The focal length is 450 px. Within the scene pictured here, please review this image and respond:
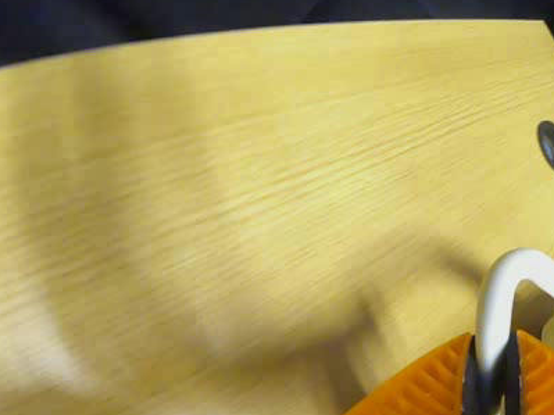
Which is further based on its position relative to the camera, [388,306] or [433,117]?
[433,117]

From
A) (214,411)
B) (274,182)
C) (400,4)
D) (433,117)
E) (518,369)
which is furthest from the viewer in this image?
(400,4)

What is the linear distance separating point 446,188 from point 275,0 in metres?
0.387

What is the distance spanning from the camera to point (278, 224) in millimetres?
187

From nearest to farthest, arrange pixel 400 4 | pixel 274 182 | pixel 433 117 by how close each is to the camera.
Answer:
pixel 274 182
pixel 433 117
pixel 400 4

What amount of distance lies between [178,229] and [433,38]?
0.721 ft

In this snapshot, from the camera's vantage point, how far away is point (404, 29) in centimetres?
25.3

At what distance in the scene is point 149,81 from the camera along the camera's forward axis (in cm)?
17.4

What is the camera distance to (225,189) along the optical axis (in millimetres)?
181

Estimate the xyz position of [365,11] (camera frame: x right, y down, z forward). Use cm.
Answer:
(9.8, -29.1, 52.6)

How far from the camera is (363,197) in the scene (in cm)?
20.9

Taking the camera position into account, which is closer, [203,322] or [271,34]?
[203,322]

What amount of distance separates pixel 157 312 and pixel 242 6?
46.7 centimetres

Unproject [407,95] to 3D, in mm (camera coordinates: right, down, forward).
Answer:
(74, -75, 241)

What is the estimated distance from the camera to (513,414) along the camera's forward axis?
0.289 feet

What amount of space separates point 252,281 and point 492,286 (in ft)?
0.299

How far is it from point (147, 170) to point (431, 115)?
170mm

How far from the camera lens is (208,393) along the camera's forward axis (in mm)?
152

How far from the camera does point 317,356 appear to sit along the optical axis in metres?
0.175

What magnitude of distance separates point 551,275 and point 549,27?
0.380 metres

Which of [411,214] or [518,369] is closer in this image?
[518,369]

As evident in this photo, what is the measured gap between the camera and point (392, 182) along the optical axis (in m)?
0.219

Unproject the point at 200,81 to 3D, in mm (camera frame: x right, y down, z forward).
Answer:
(-37, -58, 185)
